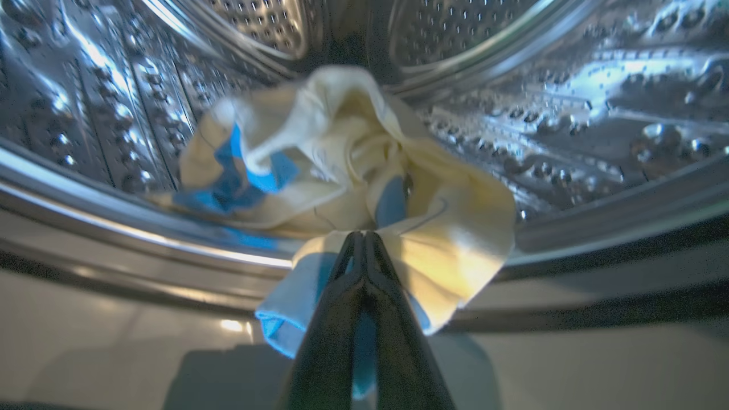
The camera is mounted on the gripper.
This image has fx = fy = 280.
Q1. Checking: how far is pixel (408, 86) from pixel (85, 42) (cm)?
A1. 32.5cm.

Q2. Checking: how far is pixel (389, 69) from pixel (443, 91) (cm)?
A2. 7.1cm.

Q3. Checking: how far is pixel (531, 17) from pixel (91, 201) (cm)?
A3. 38.2cm.

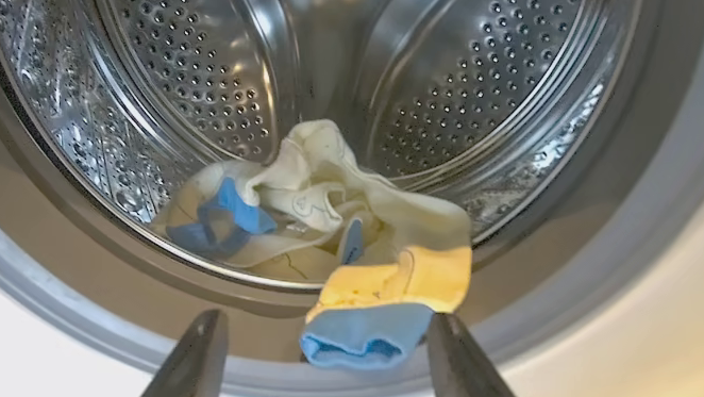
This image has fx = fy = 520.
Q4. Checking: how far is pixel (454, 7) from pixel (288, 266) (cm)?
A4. 29.2cm.

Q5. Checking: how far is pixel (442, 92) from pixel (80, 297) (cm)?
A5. 39.4cm.

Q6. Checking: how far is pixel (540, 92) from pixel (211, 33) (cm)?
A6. 32.2cm.

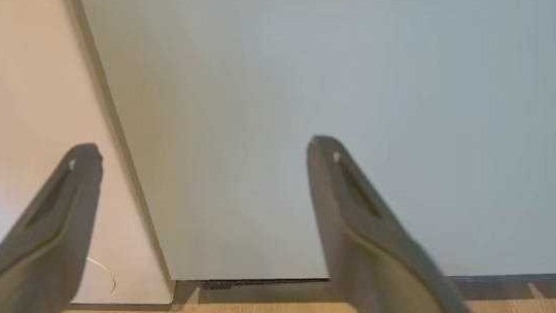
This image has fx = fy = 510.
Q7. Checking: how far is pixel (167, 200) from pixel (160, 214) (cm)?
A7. 2.3cm.

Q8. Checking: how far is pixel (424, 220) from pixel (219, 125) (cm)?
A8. 21.9cm.

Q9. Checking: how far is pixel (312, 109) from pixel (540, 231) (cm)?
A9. 26.6cm.

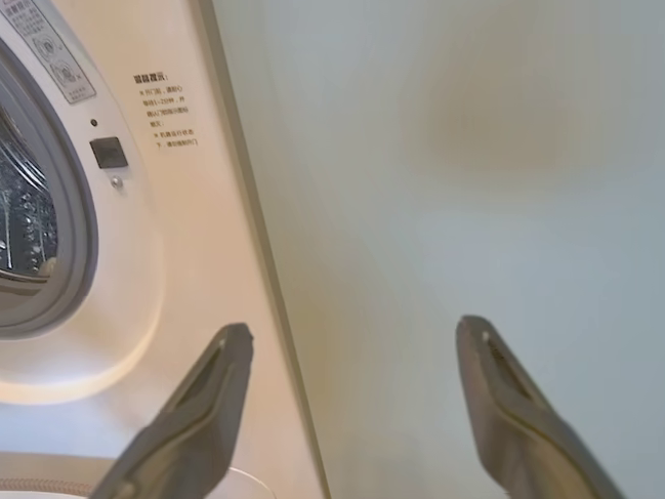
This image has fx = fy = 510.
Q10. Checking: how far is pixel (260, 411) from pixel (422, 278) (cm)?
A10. 21.7cm.

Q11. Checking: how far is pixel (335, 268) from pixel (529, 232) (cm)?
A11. 13.8cm.

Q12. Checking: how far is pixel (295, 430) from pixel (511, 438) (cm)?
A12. 42.9cm.

